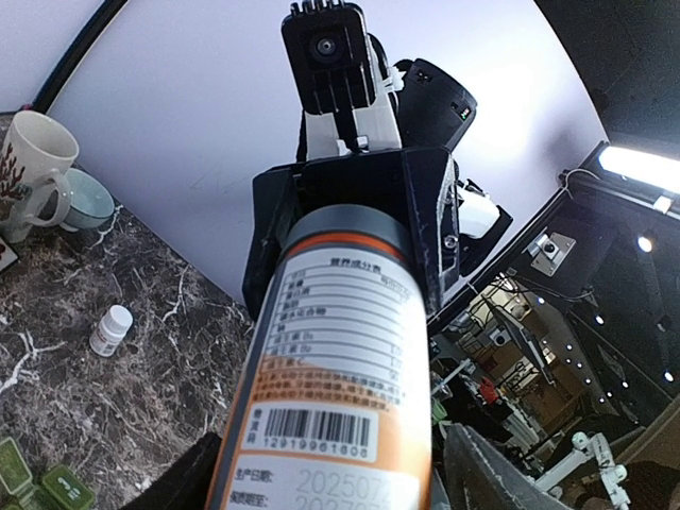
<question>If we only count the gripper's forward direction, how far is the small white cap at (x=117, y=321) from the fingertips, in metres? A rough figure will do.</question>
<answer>Approx. 0.21 m.</answer>
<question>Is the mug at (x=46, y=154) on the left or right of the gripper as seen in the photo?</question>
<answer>Left!</answer>
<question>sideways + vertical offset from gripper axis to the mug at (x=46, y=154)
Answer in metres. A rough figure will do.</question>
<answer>Move the gripper 0.29 m left and 0.07 m up.</answer>
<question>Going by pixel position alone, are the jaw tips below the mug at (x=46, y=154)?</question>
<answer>Yes.</answer>
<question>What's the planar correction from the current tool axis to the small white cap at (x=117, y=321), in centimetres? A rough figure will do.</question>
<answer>You'd move 23 cm left and 11 cm down.</answer>
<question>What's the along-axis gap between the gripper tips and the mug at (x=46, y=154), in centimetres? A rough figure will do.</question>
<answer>24 cm forward.</answer>
